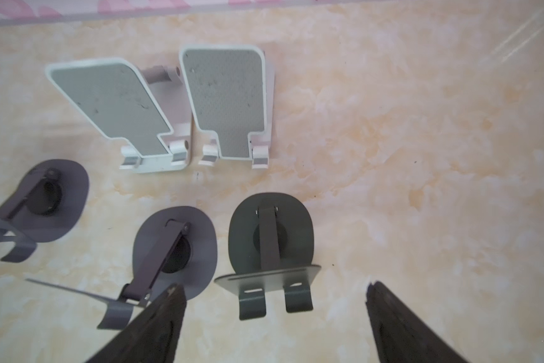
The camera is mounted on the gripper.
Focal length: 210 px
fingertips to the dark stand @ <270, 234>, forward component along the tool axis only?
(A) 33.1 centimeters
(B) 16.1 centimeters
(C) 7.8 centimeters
(C)
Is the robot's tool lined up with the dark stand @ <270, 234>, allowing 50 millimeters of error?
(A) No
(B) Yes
(B)
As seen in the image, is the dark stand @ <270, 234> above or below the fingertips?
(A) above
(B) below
(A)
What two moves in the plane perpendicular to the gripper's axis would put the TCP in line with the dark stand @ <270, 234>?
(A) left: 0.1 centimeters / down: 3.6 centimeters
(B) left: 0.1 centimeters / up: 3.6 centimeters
(A)
